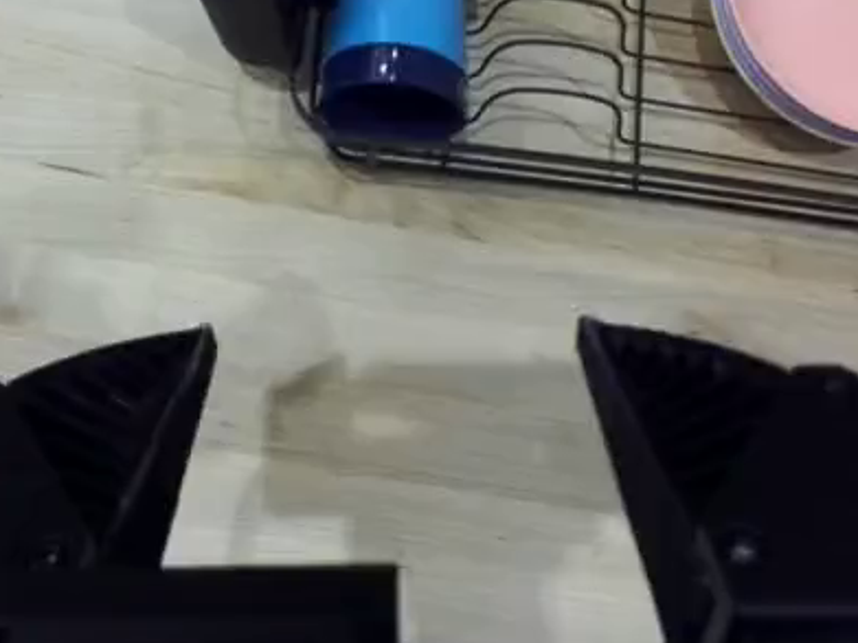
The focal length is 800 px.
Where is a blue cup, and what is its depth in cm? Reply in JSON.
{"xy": [398, 58], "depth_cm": 37.2}
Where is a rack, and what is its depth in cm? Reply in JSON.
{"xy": [617, 110], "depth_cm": 47.6}
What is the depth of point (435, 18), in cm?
38.3
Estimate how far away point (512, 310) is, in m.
0.452
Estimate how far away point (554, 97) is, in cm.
47.7
